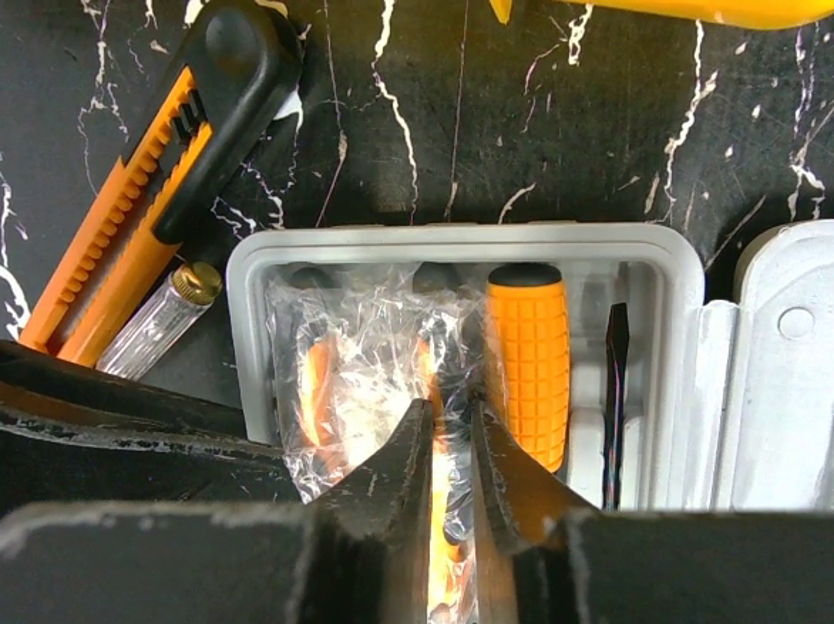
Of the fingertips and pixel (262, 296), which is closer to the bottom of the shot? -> The fingertips are closer to the bottom edge than pixel (262, 296).
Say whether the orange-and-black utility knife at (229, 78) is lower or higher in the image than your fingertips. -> The orange-and-black utility knife at (229, 78) is higher in the image.
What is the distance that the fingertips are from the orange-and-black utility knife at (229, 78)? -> Something like 104 millimetres.
